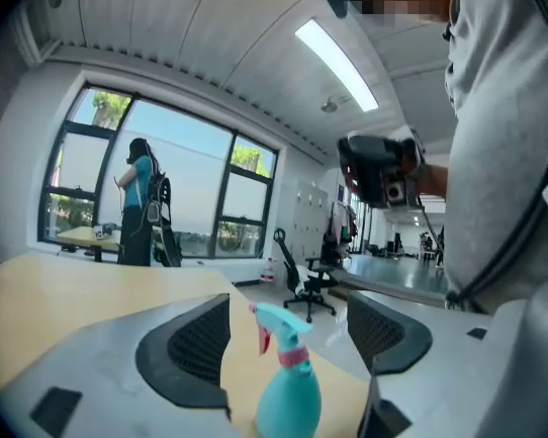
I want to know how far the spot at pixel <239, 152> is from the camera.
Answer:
Depth: 2.575 metres.
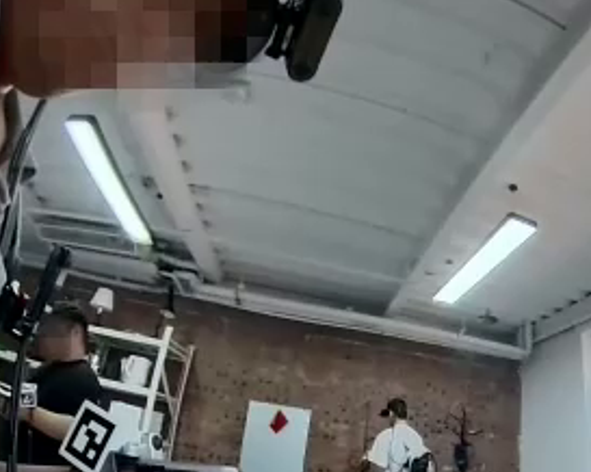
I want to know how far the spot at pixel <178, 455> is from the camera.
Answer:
Depth: 2.898 metres.
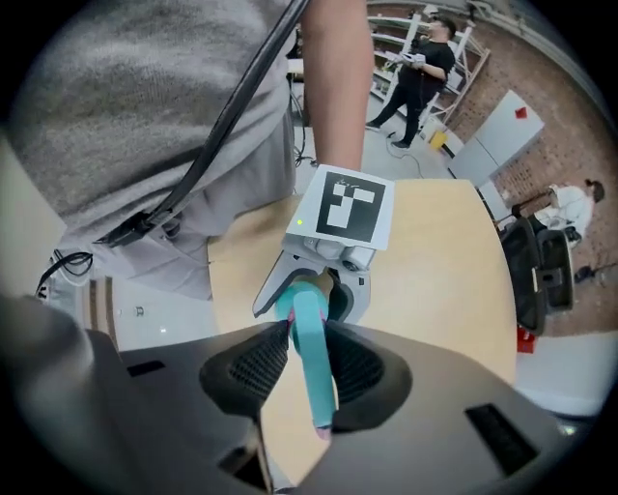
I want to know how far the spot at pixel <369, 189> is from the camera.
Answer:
Depth: 0.112 metres.
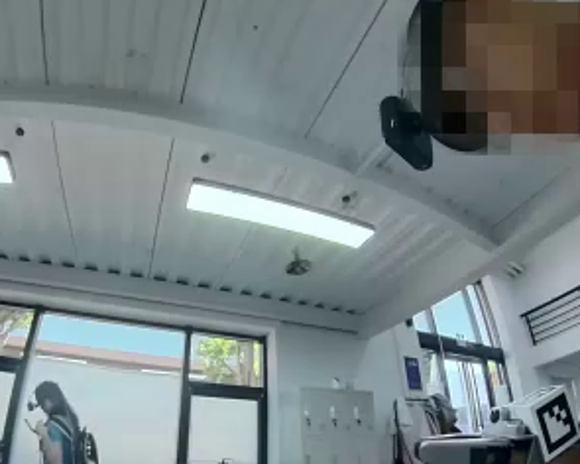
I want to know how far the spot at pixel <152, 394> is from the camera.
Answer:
Depth: 2.451 metres.
